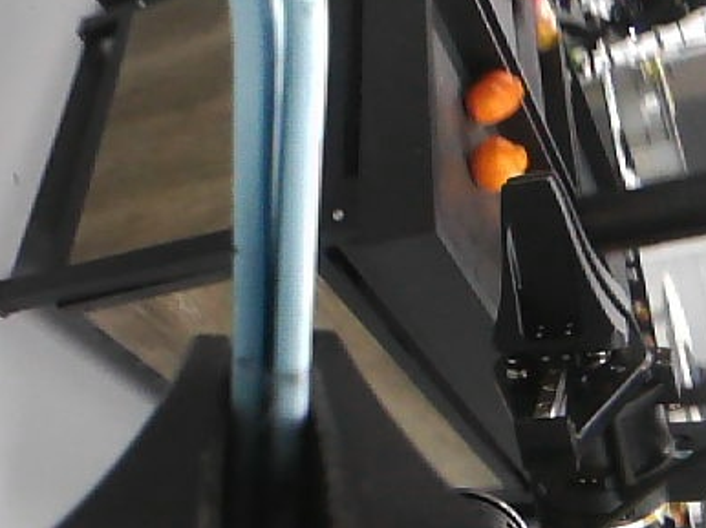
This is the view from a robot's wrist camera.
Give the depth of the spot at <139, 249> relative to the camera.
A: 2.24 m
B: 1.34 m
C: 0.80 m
B: 1.34 m
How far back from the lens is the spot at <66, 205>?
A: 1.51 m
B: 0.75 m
A: 1.51 m
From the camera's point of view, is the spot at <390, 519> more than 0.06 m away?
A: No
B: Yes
B: Yes
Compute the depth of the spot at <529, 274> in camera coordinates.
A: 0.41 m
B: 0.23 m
A: 0.41 m
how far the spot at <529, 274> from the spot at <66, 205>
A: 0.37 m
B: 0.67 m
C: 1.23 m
C: 1.23 m
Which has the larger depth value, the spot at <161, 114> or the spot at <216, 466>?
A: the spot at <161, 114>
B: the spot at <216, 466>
A: the spot at <161, 114>
